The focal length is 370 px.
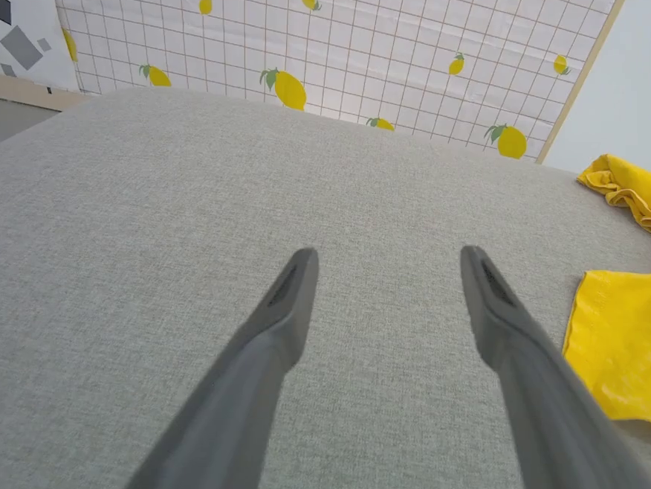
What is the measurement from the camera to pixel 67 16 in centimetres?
89.9

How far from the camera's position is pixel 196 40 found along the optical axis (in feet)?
2.877

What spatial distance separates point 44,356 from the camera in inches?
7.06

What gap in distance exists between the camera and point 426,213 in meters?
0.278

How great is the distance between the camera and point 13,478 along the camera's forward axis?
0.482 feet

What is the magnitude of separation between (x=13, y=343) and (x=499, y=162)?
1.425 feet

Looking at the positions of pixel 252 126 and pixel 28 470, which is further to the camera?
pixel 252 126

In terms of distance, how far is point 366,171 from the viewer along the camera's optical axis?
321 mm

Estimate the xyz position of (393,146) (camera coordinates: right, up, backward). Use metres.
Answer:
(0.074, 0.106, -0.382)

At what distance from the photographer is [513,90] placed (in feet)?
2.599

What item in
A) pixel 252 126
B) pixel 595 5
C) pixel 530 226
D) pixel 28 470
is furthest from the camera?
pixel 595 5

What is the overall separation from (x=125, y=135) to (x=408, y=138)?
0.931 feet

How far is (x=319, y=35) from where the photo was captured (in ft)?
2.665

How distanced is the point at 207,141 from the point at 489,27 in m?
0.714

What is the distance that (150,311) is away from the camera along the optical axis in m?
0.198

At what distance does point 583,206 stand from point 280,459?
350 millimetres

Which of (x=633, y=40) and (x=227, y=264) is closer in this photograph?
(x=227, y=264)

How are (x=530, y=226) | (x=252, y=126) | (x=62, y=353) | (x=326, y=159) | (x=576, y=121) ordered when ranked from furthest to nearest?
(x=576, y=121) → (x=252, y=126) → (x=326, y=159) → (x=530, y=226) → (x=62, y=353)

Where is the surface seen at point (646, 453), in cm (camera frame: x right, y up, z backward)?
(16.0, -10.6, -15.8)

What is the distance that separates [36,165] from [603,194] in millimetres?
532

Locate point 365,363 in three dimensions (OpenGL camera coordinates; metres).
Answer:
(0.021, -0.060, -0.184)

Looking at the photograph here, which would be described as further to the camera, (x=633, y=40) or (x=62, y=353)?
(x=633, y=40)

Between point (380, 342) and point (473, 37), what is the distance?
809 mm
